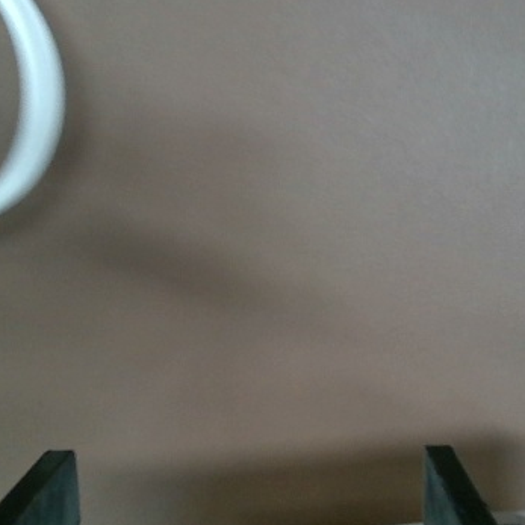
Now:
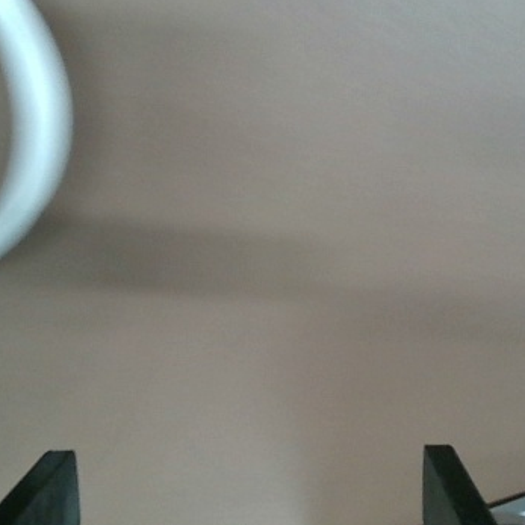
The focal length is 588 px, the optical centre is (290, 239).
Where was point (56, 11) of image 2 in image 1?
[73, 55]
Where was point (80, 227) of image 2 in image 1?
[48, 229]
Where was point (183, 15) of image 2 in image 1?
[170, 79]
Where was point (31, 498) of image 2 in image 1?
on the gripper
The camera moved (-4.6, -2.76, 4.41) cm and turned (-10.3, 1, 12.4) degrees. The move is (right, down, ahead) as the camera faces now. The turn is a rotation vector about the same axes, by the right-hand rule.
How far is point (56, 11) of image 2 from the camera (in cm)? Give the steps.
In image 1: (73, 55)
Lens distortion: small
With the camera's turn undone = (73, 55) rotated by (10.3, -1, -12.4) degrees = (-3, -12)
Parallax in x = -3 - 56 = -59 px
Pixels from centre = -3 - 290 = -293 px
Depth = (focal length * move right - pixels from centre * move ahead) / parallax = (588 * (-4.6) - (-293) * 4.41) / (-59) = (-2704.8 - (-1292.13)) / (-59) = -1412.67 / (-59) = 23.9 cm
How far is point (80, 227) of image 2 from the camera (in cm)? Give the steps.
In image 1: (48, 229)
Lens distortion: small
With the camera's turn undone = (48, 229) rotated by (10.3, -1, -12.4) degrees = (25, 177)
Parallax in x = 25 - 80 = -55 px
Pixels from centre = 25 - 290 = -265 px
Depth = (focal length * move right - pixels from centre * move ahead) / parallax = (588 * (-4.6) - (-265) * 4.41) / (-55) = (-2704.8 - (-1168.65)) / (-55) = -1536.15 / (-55) = 27.9 cm
